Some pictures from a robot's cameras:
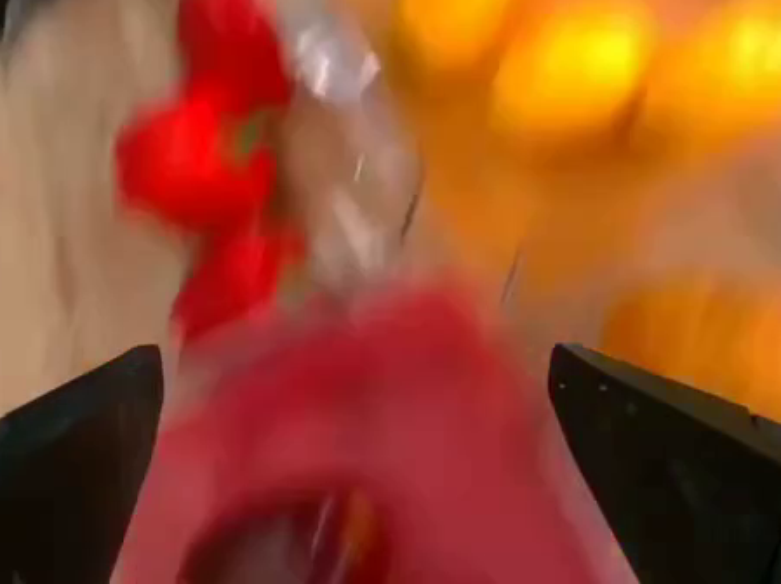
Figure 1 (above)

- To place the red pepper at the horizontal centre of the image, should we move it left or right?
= right
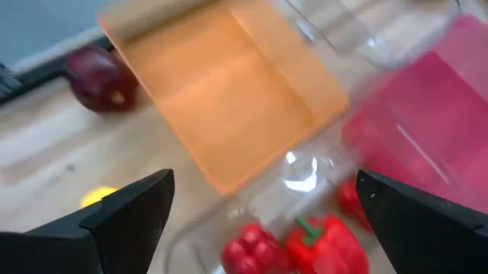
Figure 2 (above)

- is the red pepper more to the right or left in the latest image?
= right
